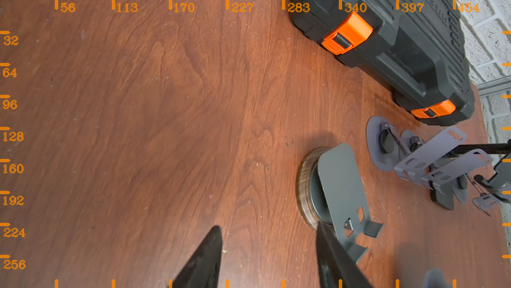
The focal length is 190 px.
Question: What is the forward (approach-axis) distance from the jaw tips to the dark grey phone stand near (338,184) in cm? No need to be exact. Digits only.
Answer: 10

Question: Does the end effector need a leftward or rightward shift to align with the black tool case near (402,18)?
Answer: right

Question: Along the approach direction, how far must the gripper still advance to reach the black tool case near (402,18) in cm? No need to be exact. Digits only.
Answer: 24

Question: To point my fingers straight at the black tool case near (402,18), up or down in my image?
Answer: up

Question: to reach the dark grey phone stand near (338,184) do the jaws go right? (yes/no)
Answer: Yes.

